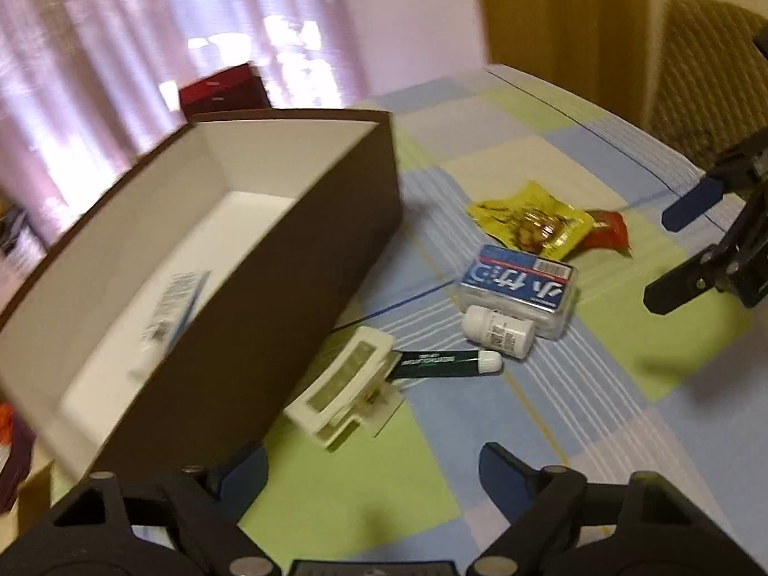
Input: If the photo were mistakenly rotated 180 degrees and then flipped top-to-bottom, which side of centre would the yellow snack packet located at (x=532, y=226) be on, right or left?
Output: left
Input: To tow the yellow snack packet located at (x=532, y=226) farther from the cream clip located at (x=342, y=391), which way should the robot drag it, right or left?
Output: right
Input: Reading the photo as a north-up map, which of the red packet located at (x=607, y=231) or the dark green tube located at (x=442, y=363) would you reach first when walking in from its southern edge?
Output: the dark green tube
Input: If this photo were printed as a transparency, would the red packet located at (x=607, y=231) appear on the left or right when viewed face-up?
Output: right
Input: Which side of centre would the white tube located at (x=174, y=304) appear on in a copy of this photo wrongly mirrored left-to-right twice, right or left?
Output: left
